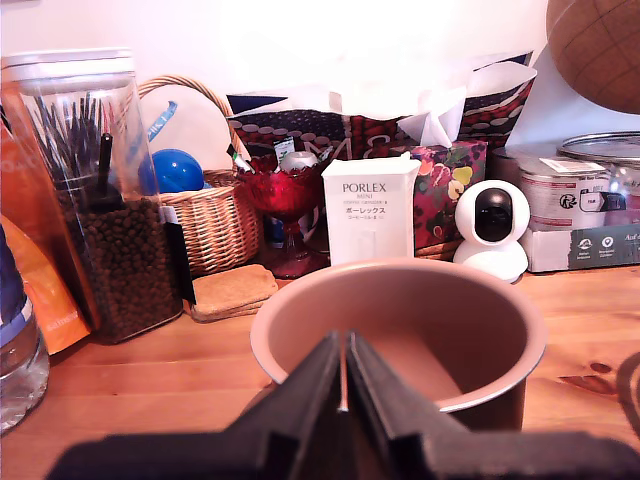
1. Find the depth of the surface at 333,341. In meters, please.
About 0.121 m
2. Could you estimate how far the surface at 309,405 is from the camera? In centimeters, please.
About 8.8 cm
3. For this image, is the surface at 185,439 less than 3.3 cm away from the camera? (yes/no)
No
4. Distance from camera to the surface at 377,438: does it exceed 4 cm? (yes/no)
Yes
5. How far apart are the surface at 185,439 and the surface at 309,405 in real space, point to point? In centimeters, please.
About 3.5 cm
